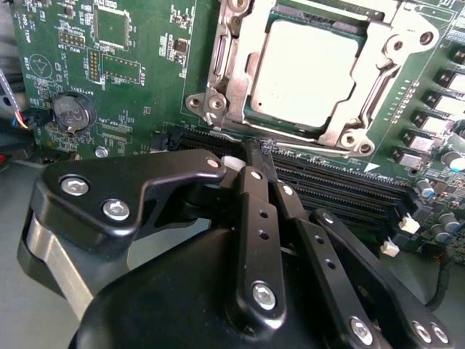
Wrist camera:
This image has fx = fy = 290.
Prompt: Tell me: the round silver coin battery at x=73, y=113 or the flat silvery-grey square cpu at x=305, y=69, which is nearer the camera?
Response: The flat silvery-grey square cpu is closest.

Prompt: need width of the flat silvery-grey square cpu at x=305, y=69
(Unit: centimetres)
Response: It's about 4.3 centimetres across.

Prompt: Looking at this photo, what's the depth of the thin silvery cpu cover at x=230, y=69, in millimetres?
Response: Its depth is about 134 millimetres.

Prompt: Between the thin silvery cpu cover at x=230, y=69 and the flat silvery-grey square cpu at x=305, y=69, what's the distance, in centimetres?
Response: Best guess: 3.4 centimetres.

